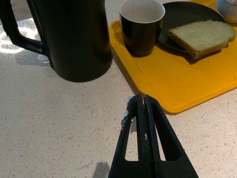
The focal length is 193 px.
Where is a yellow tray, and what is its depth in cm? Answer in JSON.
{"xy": [232, 74], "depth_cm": 42.7}
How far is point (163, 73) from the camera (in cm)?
42.6
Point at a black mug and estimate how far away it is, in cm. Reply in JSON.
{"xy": [141, 26], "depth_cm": 37.2}
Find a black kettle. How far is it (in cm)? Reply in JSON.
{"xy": [74, 38], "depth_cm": 32.5}
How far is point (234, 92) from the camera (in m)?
0.403
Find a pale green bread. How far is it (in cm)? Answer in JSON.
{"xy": [201, 36], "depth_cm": 44.4}
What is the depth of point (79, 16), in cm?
29.7
